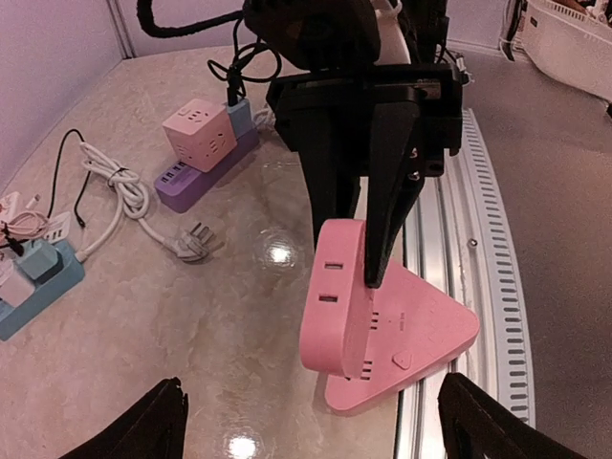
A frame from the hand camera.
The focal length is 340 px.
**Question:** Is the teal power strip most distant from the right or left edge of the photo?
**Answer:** Right

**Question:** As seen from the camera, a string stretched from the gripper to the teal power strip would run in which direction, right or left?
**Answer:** Left

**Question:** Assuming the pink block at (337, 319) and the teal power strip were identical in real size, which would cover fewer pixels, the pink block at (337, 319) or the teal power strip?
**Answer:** The teal power strip

